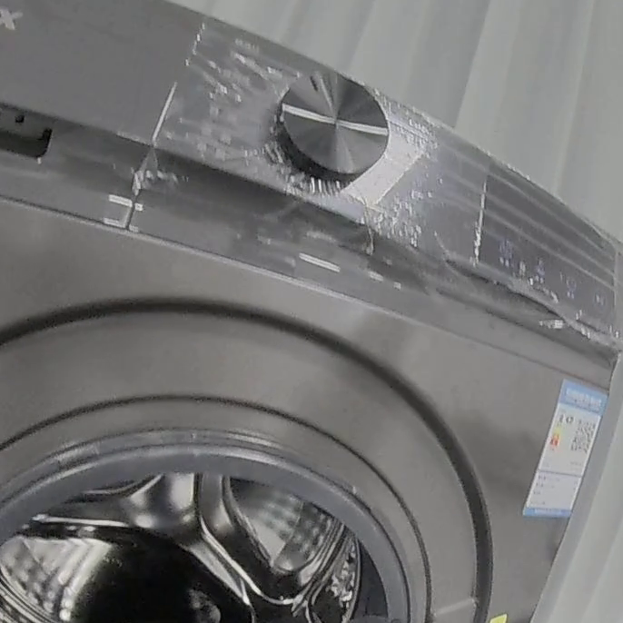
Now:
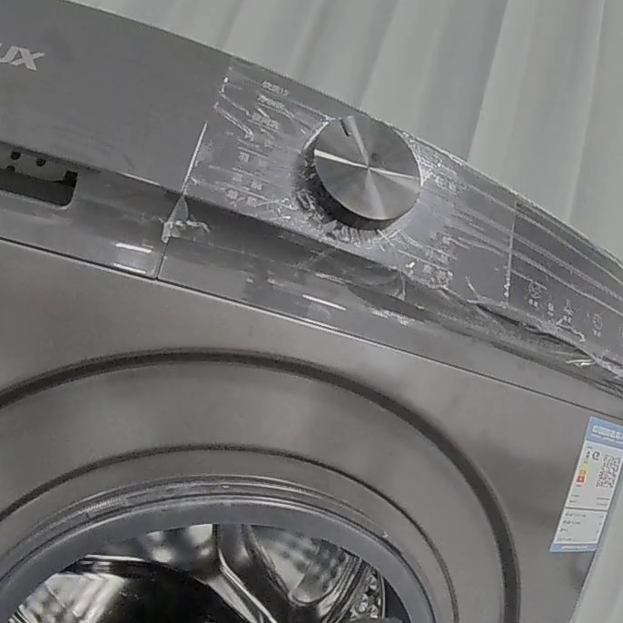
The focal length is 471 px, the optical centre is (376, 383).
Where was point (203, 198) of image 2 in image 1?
[173, 150]
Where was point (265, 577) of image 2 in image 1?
[247, 544]
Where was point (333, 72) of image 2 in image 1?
[320, 39]
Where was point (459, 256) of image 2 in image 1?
[429, 212]
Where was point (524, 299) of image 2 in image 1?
[495, 257]
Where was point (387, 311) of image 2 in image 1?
[359, 267]
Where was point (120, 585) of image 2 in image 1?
[105, 551]
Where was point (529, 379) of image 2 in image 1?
[501, 338]
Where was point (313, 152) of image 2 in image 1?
[283, 106]
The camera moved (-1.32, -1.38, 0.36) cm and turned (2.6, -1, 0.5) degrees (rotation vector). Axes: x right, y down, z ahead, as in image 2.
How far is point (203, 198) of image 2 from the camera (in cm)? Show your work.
Match in image 1: (173, 150)
Lens distortion: too large to triangulate
Depth ≈ 19.5 cm
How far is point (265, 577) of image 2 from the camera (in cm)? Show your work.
Match in image 1: (247, 544)
Lens distortion: too large to triangulate
Depth ≈ 55.9 cm
